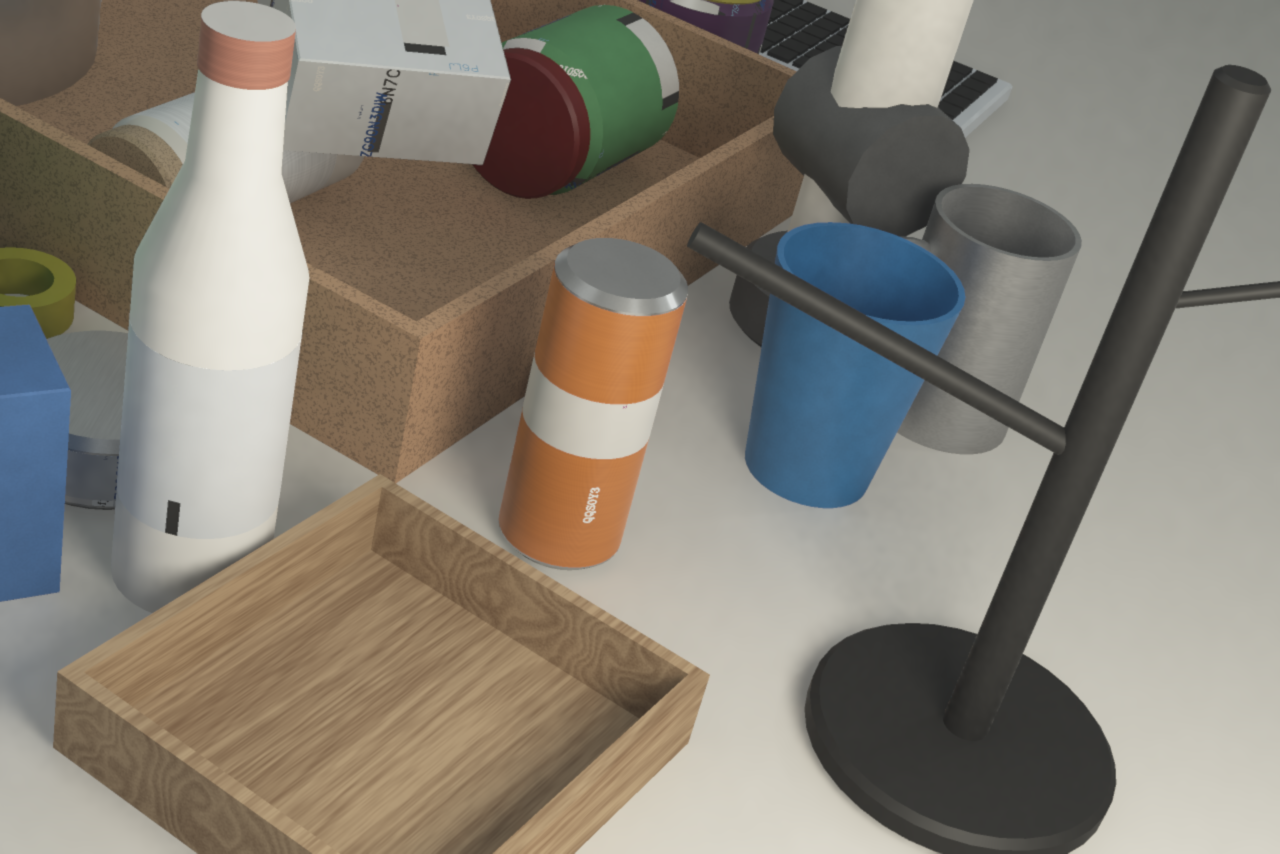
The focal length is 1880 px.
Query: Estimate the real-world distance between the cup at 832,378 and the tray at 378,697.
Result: Straight line: 24.6 cm.
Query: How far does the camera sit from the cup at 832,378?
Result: Around 81.0 cm.
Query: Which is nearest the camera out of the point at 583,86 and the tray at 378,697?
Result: The tray at 378,697 is nearer the lens.
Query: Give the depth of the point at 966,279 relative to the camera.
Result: The point at 966,279 sits about 87.2 cm away.
